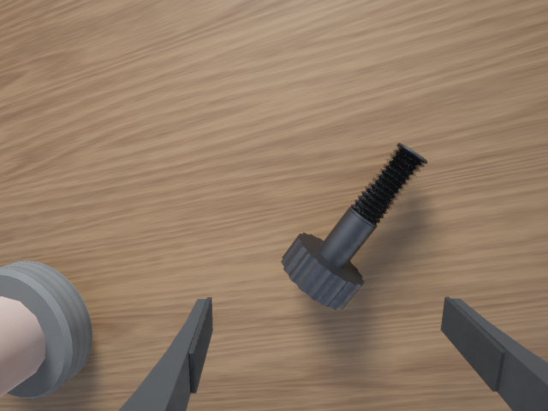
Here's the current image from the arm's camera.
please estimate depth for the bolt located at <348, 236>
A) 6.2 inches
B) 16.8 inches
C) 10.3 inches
A) 6.2 inches
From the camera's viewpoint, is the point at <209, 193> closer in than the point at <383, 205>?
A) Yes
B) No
B) No
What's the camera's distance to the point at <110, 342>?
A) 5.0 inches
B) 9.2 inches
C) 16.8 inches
B) 9.2 inches
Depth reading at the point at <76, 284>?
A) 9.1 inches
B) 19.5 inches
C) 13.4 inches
A) 9.1 inches
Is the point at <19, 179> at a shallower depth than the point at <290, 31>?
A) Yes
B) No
B) No
